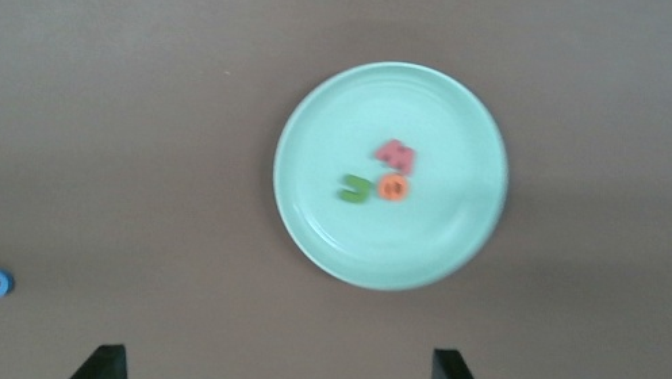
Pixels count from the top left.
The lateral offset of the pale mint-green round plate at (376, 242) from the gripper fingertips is 6.7 centimeters to the right.
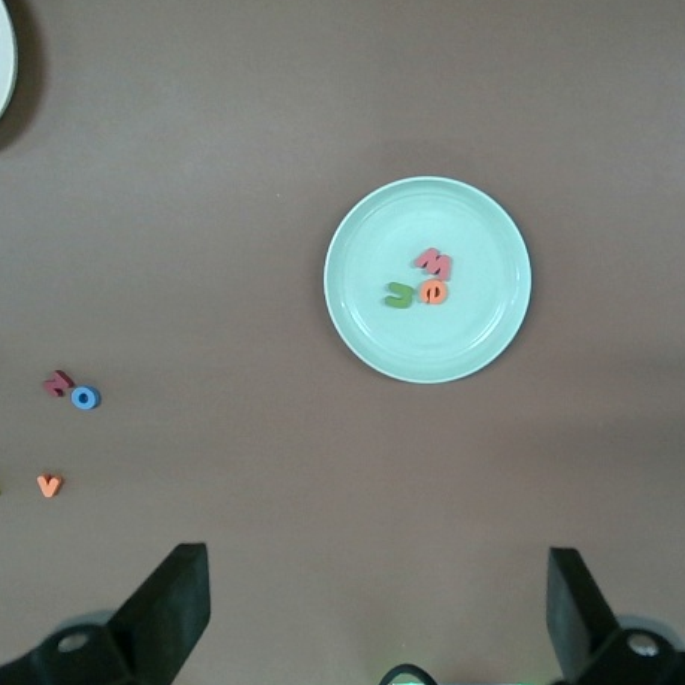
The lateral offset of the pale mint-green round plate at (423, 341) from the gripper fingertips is 1.6 centimeters to the right.
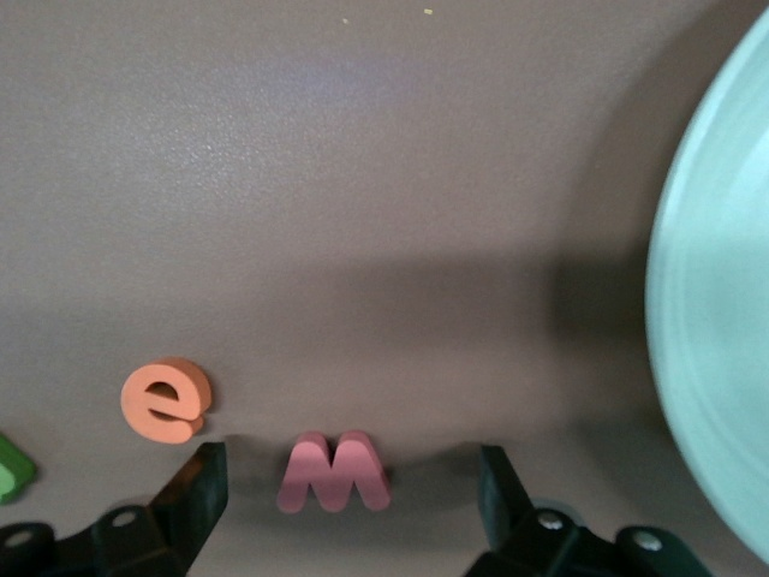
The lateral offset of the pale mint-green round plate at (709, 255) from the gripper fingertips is 10.0 centimeters to the right.
